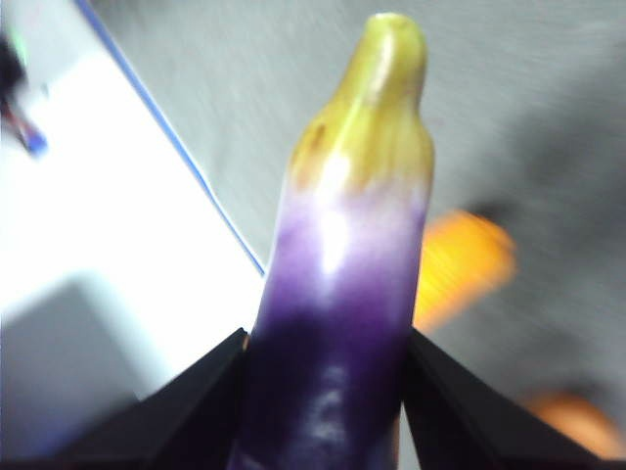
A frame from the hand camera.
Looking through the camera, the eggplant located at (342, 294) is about 3.6 inches away.
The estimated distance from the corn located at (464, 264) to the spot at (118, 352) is 9.8 inches.
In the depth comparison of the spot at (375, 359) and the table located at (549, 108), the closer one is the spot at (375, 359).
